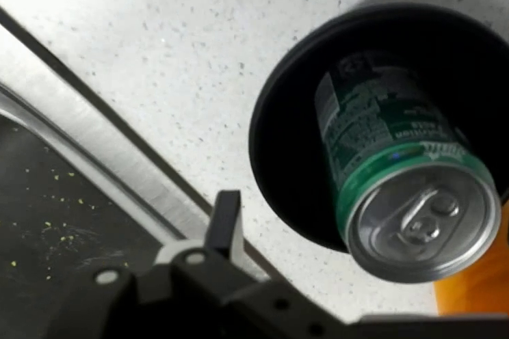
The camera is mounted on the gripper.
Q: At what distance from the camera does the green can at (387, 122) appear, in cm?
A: Its depth is about 18.7 cm.
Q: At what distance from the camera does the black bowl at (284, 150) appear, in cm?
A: Its depth is about 25.0 cm.
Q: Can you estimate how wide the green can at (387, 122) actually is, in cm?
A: Around 5.4 cm, I'd say.
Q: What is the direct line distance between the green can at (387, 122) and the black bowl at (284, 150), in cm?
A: Straight line: 7.4 cm.
